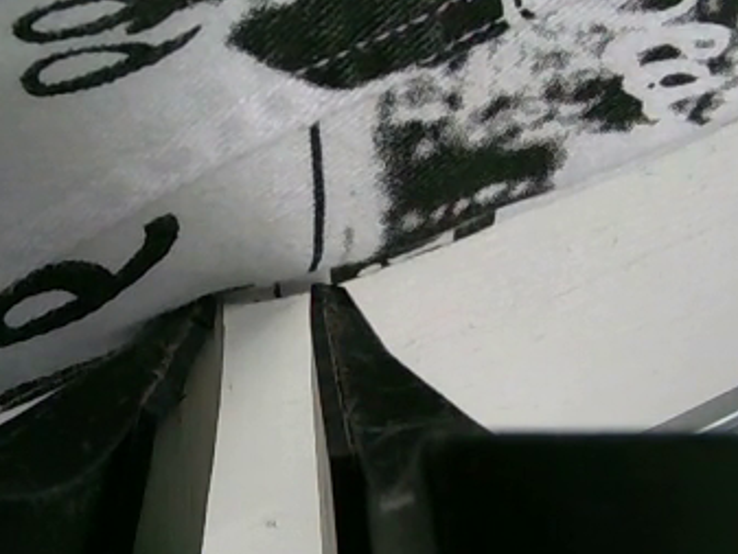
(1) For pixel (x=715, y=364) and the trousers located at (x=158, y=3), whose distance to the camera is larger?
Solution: I'd go with pixel (x=715, y=364).
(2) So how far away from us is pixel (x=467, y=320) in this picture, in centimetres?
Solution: The depth is 18.8 centimetres.
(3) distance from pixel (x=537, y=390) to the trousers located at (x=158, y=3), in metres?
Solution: 0.153 metres or so.
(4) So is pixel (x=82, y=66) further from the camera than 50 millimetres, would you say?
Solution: yes
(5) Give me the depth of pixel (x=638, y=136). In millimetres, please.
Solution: I'd say 167 millimetres.
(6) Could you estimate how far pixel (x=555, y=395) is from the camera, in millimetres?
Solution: Maybe 231 millimetres.
